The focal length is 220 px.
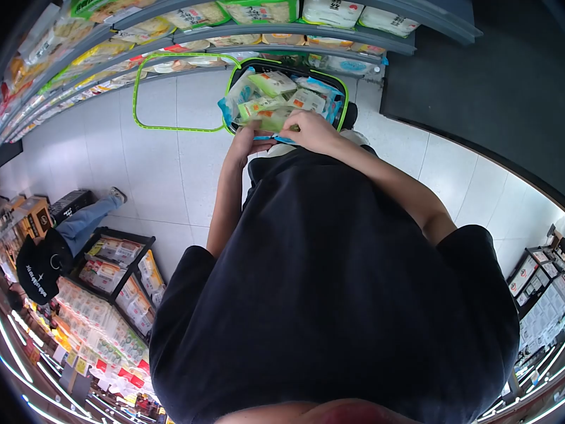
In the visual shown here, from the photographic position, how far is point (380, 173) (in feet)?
1.132

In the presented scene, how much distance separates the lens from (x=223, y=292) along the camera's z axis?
0.227 m

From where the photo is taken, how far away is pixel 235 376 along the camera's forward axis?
0.490 ft

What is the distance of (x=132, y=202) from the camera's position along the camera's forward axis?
72.16 inches

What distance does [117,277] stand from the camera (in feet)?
4.974

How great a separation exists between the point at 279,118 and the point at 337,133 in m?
0.176

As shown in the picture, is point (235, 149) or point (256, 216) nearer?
point (256, 216)

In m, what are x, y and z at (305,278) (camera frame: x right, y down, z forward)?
(0.023, 0.068, 0.213)

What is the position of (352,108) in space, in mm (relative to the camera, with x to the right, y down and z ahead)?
(428, -647, 1184)

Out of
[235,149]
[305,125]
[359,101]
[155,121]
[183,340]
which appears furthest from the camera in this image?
[155,121]

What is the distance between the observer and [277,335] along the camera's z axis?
0.172 meters

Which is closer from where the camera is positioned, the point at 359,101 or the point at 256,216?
the point at 256,216

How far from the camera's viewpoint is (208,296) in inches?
9.04

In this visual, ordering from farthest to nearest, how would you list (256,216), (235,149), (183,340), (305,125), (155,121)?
(155,121) → (235,149) → (305,125) → (256,216) → (183,340)

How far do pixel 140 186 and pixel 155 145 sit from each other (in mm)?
479

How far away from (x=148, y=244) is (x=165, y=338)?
2125 millimetres

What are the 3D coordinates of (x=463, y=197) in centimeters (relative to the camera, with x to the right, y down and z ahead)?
(161.9, -13.1, 144.4)

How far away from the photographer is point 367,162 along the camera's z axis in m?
0.354

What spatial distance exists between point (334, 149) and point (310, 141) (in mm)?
50

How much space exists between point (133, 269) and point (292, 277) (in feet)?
6.701

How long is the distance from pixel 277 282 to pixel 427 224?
0.908 feet

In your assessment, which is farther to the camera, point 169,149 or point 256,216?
point 169,149

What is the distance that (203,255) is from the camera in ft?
1.168
